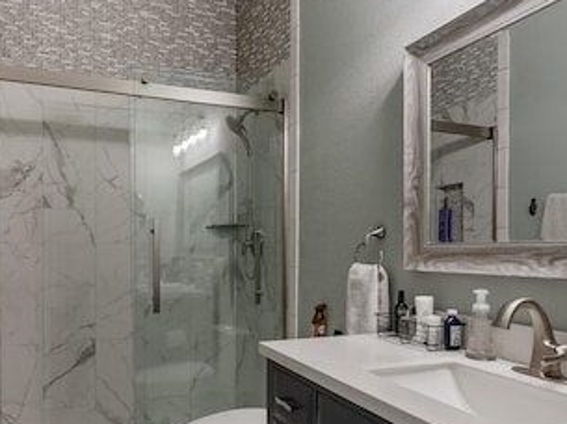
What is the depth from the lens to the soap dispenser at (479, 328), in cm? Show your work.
Edges: (478, 288), (480, 360)
Physical size parallel to the image plane ≈ 18.4 cm
Apparent size = √((480 - 478)² + (360 - 288)²) = 72 px
Focal length ≈ 470 px
Distance = focal length · physical size / apparent size = 470 · 18.4 / 72 = 120.1 cm
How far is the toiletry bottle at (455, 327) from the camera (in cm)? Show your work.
Edges: (454, 309), (454, 350)
Physical size parallel to the image plane ≈ 11.7 cm
Apparent size = 350 - 309 = 41 px
Distance = focal length · physical size / apparent size = 470 · 11.7 / 41 = 134.1 cm
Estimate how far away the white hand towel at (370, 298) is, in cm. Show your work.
Edges: (367, 262), (367, 333)
Physical size parallel to the image plane ≈ 24.3 cm
Apparent size = 333 - 262 = 71 px
Distance = focal length · physical size / apparent size = 470 · 24.3 / 71 = 160.9 cm
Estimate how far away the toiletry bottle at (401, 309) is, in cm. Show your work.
Edges: (404, 291), (395, 334)
Physical size parallel to the image plane ≈ 14.2 cm
Apparent size = √((404 - 395)² + (334 - 291)²) = 44 px
Distance = focal length · physical size / apparent size = 470 · 14.2 / 44 = 151.7 cm
